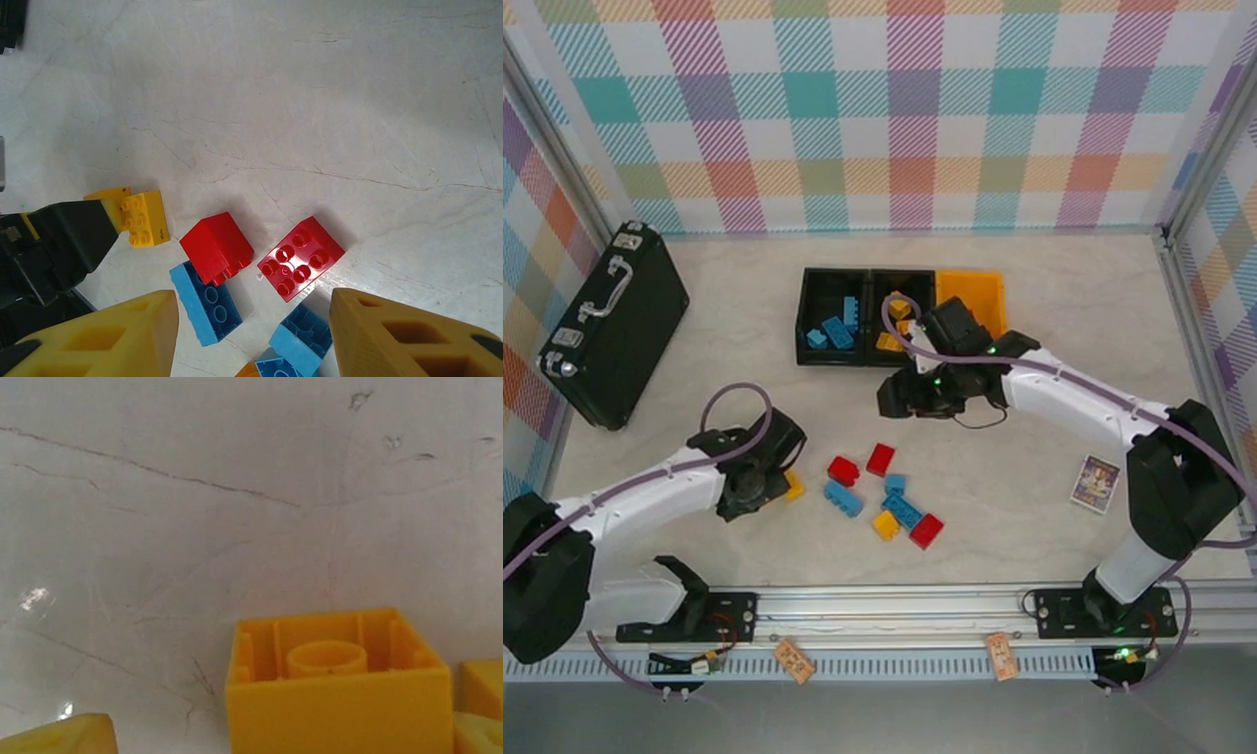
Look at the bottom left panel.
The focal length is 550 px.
The distance from the fingertips to the yellow brick at (339,736) is 0.8in.
